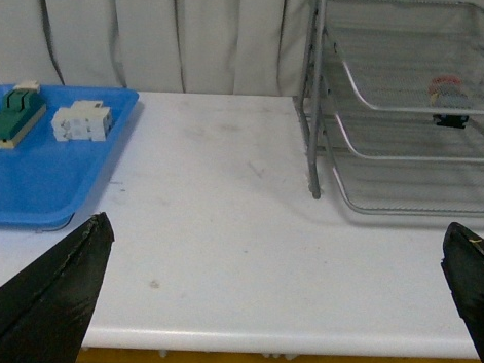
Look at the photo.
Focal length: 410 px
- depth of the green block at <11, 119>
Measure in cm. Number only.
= 59.7
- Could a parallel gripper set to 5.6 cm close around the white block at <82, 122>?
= No.
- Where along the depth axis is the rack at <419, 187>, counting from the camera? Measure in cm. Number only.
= 52.9
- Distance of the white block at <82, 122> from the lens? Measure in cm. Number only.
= 59.5
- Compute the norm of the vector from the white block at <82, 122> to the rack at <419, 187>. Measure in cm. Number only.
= 47.3
